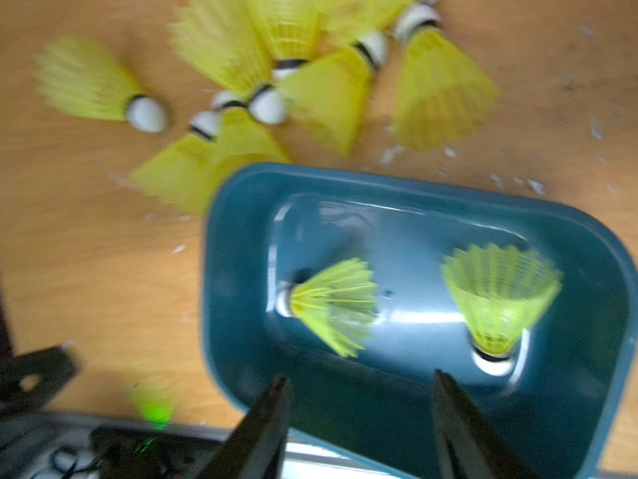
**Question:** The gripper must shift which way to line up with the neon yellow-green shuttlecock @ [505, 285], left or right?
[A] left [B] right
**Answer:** [B]

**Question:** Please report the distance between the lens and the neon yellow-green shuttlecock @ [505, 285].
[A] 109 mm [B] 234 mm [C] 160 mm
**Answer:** [C]

